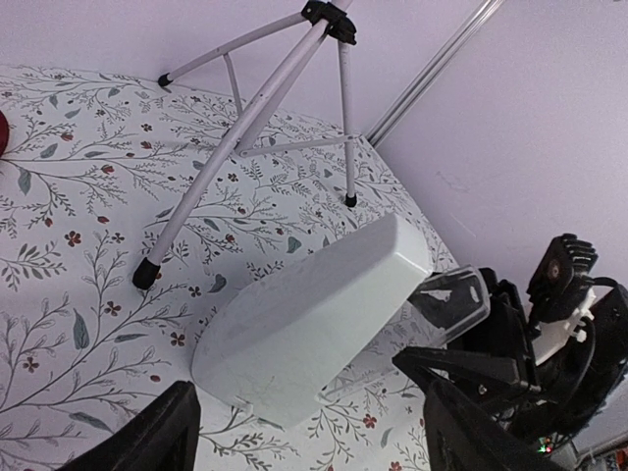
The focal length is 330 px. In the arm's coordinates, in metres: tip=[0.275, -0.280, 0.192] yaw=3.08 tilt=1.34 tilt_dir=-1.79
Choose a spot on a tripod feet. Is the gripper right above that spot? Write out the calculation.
Tripod feet: pixel (144, 275)
Where the gripper would land: (172, 454)
Error right in the image ≈ -0.062 m
Error up in the image ≈ 0.134 m
Image right, in the arm's axes = (cos(yaw), sin(yaw)) = (cos(3.08), sin(3.08)) = (-0.998, 0.062)
Image up, in the arm's axes = (-sin(yaw), cos(yaw)) = (-0.062, -0.998)
Move = error right × image right + error up × image up = -0.062 × (-0.998, 0.062) + 0.134 × (-0.062, -0.998) = (0.054, -0.138) m
New position = tip + move = (0.275, -0.280) + (0.054, -0.138) = (0.329, -0.418) m
Distance to move = √(0.054² + (-0.138)²) = 0.148 m
Lined up (within 0.02 m)? 0.148 ≥ 0.02, so no
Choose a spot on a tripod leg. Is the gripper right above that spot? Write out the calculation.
Tripod leg: pixel (343, 48)
Where the gripper would land: (172, 454)
Error right in the image ≈ 0.012 m
Error up in the image ≈ 0.353 m
Image right, in the arm's axes = (cos(yaw), sin(yaw)) = (cos(3.08), sin(3.08)) = (-0.998, 0.062)
Image up, in the arm's axes = (-sin(yaw), cos(yaw)) = (-0.062, -0.998)
Move = error right × image right + error up × image up = 0.012 × (-0.998, 0.062) + 0.353 × (-0.062, -0.998) = (-0.034, -0.352) m
New position = tip + move = (0.275, -0.280) + (-0.034, -0.352) = (0.241, -0.632) m
Distance to move = √((-0.034)² + (-0.352)²) = 0.354 m
Lined up (within 0.02 m)? 0.354 ≥ 0.02, so no
